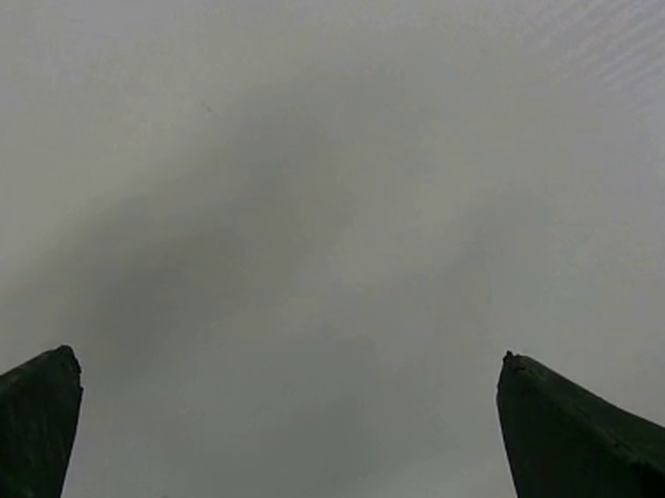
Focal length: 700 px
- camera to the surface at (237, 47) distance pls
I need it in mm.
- 213mm
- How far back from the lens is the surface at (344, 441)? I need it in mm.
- 253mm
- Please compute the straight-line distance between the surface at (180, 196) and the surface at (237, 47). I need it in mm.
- 52mm
